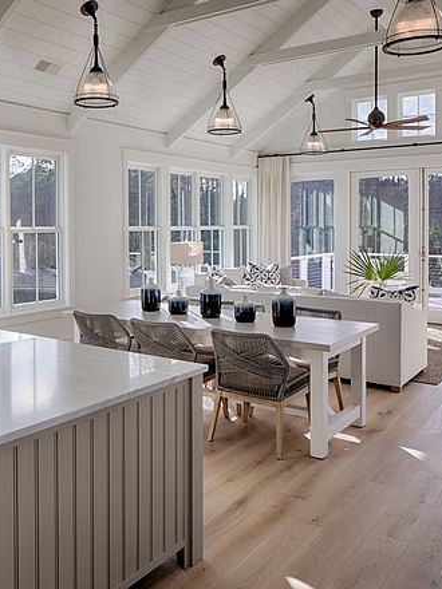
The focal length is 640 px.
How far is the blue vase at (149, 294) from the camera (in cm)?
490.6
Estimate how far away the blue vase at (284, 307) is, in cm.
418.0
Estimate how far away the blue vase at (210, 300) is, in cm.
469.5
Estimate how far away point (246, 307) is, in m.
4.398
